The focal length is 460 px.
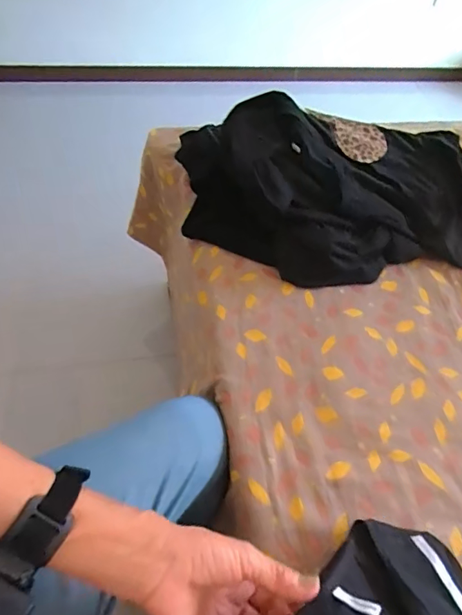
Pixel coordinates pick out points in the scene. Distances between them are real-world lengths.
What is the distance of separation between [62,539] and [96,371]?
826 mm

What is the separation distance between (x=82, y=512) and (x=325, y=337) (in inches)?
13.94

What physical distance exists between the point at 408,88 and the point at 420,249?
5.696 feet

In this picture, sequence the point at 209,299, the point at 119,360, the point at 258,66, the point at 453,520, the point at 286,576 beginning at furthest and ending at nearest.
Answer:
1. the point at 258,66
2. the point at 119,360
3. the point at 209,299
4. the point at 453,520
5. the point at 286,576

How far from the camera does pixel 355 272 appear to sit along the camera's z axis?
644 mm

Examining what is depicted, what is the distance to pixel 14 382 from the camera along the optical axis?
112.0 centimetres

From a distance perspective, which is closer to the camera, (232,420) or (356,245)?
(232,420)

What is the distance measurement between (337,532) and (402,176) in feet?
1.631

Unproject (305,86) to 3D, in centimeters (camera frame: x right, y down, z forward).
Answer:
(32.8, -97.0, 196.4)

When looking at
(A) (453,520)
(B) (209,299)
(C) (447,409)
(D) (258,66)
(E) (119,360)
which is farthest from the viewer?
(D) (258,66)

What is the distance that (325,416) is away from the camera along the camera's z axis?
1.753 ft

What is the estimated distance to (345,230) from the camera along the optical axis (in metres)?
0.649

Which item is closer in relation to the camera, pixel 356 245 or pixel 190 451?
pixel 190 451

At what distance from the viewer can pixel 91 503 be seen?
13.99 inches

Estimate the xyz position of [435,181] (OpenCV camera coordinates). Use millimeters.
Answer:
(308, -189, 679)

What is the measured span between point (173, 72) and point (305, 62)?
2.372 ft

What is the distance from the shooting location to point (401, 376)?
56.0 centimetres

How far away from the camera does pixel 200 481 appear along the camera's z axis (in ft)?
1.630

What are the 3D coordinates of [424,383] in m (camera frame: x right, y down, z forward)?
(0.232, 0.090, 0.556)

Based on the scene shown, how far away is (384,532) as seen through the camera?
454 millimetres

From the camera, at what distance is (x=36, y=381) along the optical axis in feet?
3.697

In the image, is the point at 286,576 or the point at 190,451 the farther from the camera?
the point at 190,451

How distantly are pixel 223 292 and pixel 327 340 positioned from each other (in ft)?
0.498
